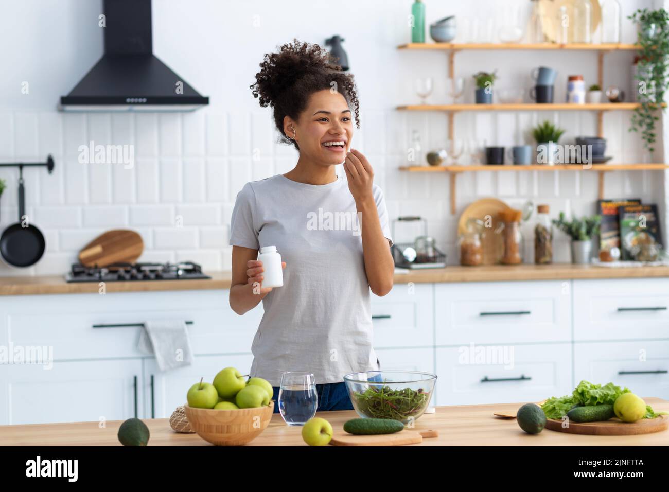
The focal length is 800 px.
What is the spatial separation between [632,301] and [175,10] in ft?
8.48

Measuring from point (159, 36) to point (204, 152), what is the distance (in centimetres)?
61

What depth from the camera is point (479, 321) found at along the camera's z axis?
11.6 ft

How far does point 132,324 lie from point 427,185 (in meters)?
1.73

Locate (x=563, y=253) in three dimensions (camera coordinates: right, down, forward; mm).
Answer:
(1227, 40, 4273)

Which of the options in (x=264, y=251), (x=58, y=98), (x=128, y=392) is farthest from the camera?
(x=58, y=98)

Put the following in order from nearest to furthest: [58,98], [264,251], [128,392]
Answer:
[264,251], [128,392], [58,98]

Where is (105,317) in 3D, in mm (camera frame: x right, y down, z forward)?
(-940, 294, 3275)

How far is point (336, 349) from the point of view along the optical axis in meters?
1.93

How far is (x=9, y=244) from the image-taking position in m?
3.82

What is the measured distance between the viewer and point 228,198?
4.02 meters

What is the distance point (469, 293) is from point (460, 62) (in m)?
1.36

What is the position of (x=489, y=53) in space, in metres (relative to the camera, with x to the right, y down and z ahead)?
(0.82, -1.02, 4.22)

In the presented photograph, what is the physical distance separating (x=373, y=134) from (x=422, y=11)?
67cm

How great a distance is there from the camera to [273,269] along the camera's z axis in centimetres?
180

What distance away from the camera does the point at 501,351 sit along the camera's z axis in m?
3.54

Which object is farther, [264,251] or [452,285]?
[452,285]

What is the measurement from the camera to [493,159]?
4.11 meters

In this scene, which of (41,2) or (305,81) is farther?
(41,2)

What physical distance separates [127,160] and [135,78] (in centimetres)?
46

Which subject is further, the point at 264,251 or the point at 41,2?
the point at 41,2

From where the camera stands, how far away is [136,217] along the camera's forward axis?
155 inches

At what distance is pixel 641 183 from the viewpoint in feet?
14.3
